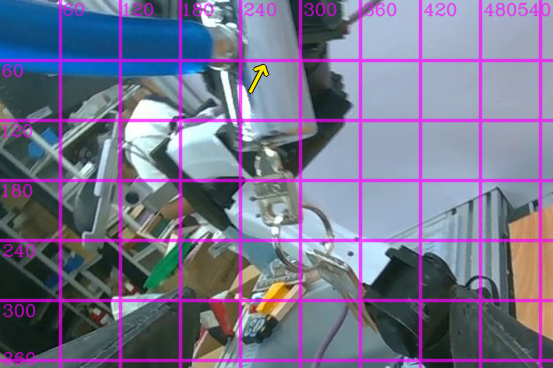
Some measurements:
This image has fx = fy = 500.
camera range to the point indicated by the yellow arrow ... 5.1 in
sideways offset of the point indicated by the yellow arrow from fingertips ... 0.5 in to the left
